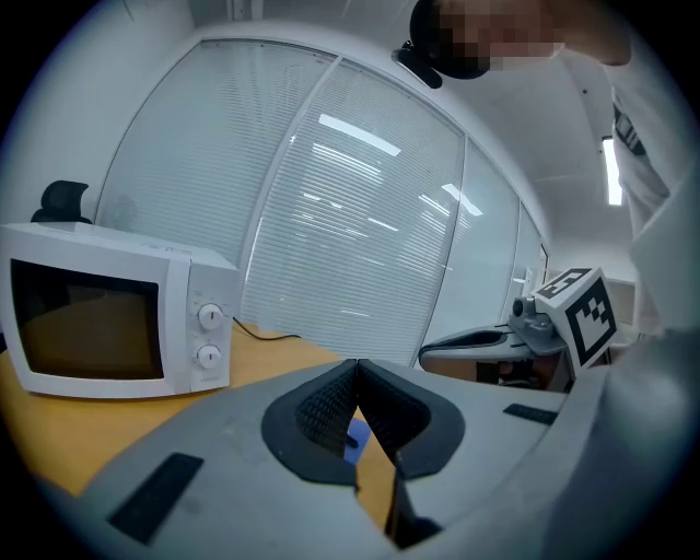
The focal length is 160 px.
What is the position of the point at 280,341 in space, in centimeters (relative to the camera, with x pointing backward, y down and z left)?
(-53.3, 21.9, 25.3)

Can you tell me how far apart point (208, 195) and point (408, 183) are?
99.6 centimetres

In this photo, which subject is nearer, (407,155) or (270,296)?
(270,296)

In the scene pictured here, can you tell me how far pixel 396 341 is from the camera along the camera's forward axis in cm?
92.9

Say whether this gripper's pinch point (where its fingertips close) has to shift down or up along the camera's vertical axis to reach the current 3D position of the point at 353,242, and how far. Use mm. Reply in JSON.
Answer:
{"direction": "up", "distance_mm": 231}

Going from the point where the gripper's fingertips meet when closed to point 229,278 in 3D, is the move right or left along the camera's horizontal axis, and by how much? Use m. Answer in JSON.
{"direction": "left", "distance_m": 0.202}

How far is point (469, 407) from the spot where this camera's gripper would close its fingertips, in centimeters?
7.6

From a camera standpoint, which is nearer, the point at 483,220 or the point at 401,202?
the point at 401,202

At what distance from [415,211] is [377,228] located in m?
0.261

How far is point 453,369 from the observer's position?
12.8 centimetres

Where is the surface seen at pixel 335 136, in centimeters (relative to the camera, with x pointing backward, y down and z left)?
(-66.5, -71.2, 8.6)

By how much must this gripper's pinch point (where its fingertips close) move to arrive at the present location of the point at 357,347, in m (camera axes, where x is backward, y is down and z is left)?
(-0.738, 0.311, -0.016)

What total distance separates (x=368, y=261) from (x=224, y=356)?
68.4cm

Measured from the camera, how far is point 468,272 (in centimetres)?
106.3

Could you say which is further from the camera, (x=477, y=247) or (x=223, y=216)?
(x=477, y=247)

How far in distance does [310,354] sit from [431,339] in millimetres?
855

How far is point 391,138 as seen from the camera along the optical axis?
753mm

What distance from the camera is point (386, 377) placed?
78 mm

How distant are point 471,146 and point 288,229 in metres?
1.574

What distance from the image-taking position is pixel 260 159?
0.582 m

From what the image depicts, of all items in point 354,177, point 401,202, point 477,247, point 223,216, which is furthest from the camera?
point 477,247

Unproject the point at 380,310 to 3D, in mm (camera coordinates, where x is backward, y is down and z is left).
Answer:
(-863, 163, -146)

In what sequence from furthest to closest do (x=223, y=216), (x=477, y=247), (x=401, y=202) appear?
(x=477, y=247) > (x=401, y=202) > (x=223, y=216)

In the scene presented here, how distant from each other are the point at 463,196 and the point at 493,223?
0.472 metres

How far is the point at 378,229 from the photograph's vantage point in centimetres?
80.3

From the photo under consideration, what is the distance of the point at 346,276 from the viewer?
0.781 m

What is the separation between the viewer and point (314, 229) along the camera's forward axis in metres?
0.708
